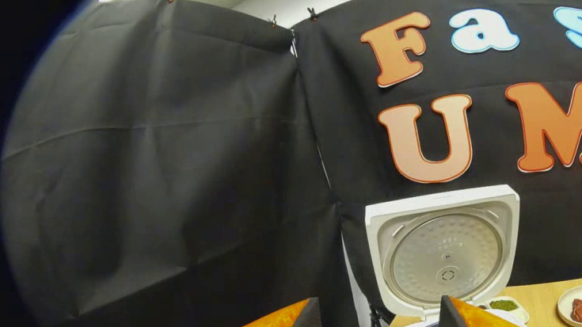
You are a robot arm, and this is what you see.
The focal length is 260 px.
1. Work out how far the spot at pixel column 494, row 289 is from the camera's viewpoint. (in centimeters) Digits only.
26.9
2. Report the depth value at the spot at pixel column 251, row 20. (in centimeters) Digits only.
95.7
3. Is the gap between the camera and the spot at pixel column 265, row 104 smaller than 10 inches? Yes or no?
No.
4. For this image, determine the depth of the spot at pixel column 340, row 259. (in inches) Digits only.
40.0
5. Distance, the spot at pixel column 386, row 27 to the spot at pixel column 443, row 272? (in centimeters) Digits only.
95.6
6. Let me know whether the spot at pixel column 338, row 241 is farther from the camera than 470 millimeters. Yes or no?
Yes.
